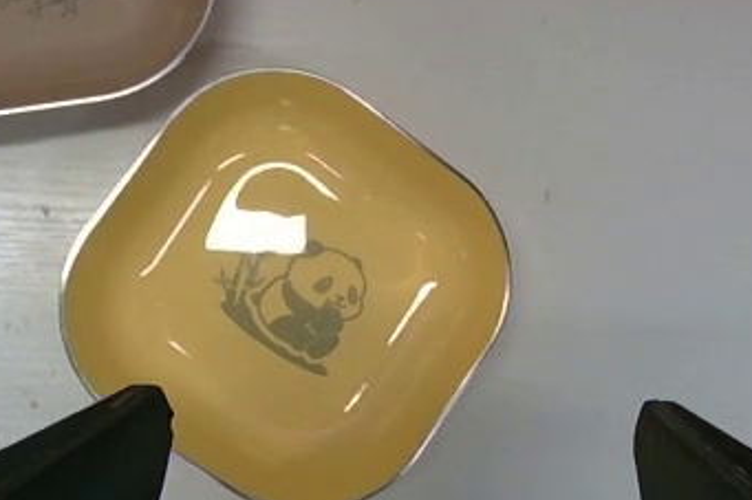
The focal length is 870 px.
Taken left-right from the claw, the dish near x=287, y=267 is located 52 mm to the left.
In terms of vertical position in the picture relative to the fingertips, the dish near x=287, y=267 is further up.
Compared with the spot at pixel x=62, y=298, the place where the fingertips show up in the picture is lower.
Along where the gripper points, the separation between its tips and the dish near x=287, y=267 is 150 mm.
